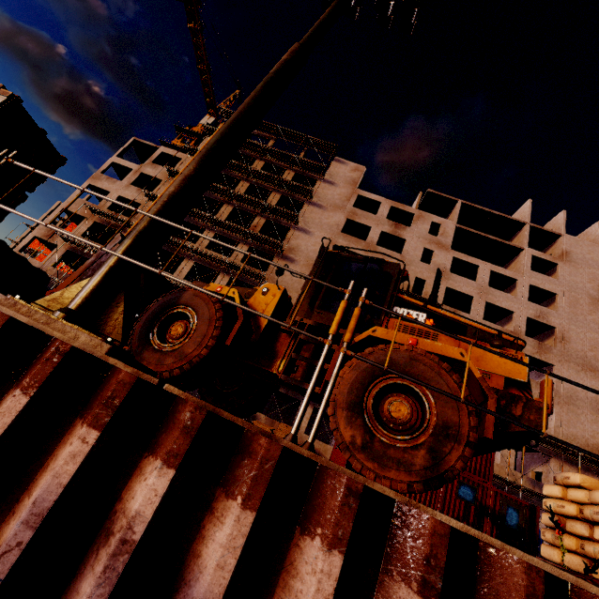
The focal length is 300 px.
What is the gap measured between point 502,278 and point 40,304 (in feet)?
126

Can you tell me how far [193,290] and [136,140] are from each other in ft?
136

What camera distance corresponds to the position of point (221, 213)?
3280 centimetres

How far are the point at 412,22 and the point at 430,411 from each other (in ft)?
31.3

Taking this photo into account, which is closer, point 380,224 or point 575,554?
point 575,554

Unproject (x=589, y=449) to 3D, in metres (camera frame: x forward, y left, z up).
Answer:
(24.30, -23.40, -12.08)

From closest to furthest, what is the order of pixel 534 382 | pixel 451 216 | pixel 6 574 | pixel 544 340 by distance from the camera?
pixel 6 574
pixel 534 382
pixel 544 340
pixel 451 216

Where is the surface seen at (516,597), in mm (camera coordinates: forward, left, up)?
(1535, -1109, -1520)

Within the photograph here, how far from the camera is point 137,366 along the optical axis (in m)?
2.79

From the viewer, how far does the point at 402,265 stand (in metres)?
31.2

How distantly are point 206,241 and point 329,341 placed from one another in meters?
31.0

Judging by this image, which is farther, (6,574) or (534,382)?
(534,382)

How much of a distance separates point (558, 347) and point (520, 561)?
3515cm

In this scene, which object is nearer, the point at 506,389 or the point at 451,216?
the point at 506,389

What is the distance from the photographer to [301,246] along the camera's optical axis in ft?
103

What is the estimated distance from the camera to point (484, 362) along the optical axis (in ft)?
15.7

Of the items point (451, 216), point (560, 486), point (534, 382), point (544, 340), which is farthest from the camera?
point (451, 216)

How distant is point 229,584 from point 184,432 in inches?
30.1

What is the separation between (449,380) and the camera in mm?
4048

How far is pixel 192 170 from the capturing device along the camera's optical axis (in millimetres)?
3676

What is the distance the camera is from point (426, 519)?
166 cm

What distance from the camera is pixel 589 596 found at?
5.28 feet

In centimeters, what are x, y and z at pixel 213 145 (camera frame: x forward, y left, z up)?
(389, 111, 200)
